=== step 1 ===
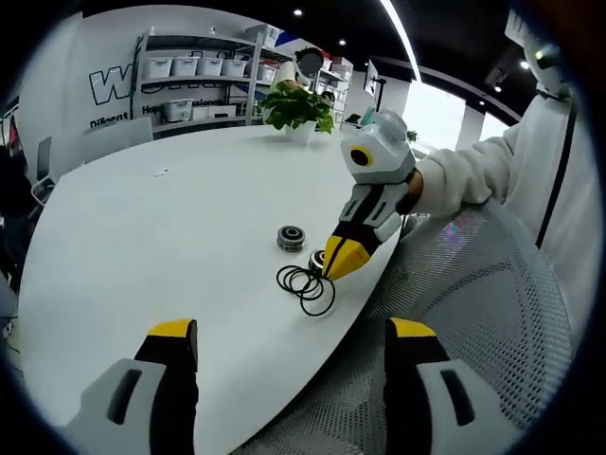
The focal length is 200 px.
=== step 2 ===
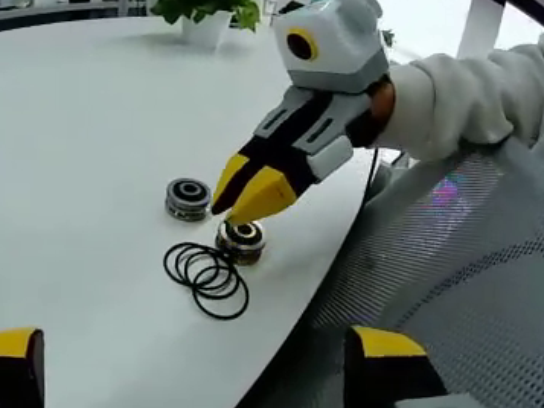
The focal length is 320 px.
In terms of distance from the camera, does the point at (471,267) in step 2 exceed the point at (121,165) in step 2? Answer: Nope.
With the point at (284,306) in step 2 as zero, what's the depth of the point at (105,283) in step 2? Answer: Around -0.039 meters, I think.
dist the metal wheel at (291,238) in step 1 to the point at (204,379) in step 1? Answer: The distance is about 0.216 meters.
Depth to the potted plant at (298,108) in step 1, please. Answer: Looks like 0.789 meters.
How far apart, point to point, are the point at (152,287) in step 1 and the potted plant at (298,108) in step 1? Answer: I get 0.882 meters.
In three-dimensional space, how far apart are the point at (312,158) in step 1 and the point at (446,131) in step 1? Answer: Best guess: 5.307 meters.
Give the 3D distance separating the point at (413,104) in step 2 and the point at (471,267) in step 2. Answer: Best guess: 0.145 meters.
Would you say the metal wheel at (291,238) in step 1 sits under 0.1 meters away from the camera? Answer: Nope.
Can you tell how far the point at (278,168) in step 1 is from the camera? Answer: Depth: 0.587 meters.
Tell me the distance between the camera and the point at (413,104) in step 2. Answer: It's about 0.260 meters away.
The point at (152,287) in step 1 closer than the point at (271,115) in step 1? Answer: Yep.
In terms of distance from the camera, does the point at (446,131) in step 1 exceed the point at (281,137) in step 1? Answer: Yep.
